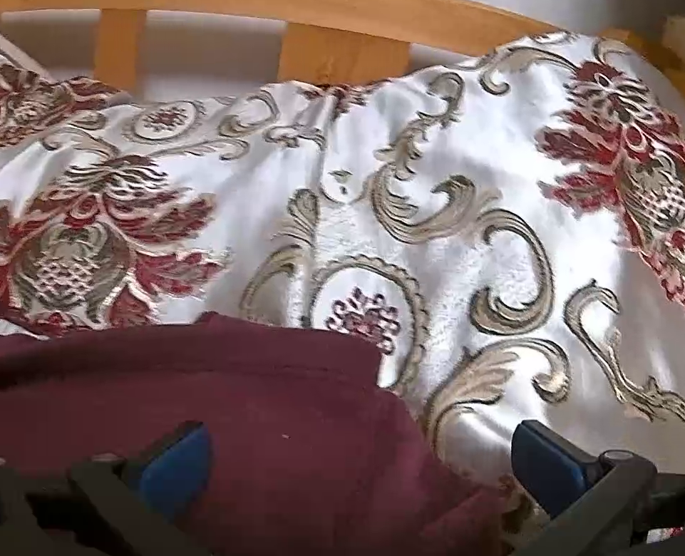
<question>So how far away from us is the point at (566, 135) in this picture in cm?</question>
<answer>Looks like 28.7 cm.</answer>
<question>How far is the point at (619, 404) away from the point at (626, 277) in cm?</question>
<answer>Estimated: 7.1 cm.</answer>
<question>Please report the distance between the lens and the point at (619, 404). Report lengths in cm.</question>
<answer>Its depth is about 19.2 cm.</answer>
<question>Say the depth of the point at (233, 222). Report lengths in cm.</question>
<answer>Somewhere near 27.5 cm.</answer>
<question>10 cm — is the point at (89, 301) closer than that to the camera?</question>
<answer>no</answer>
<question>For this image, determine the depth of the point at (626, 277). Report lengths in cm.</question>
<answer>Its depth is about 23.3 cm.</answer>
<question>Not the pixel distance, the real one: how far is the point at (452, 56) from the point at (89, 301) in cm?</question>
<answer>I get 39.2 cm.</answer>
